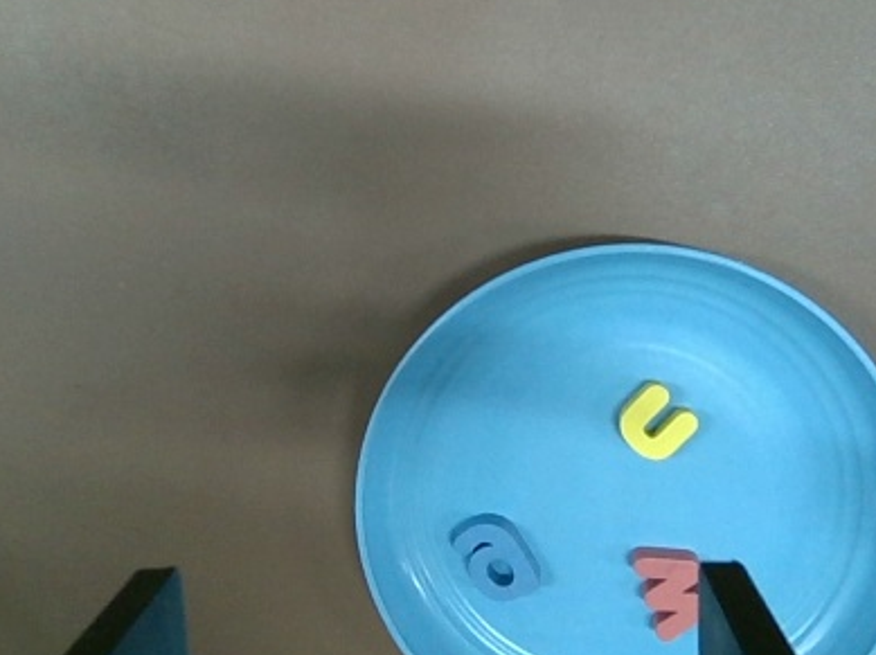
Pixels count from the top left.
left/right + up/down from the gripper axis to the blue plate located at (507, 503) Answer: Right 0.015 m, then down 0.051 m
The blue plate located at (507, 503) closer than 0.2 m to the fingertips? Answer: Yep
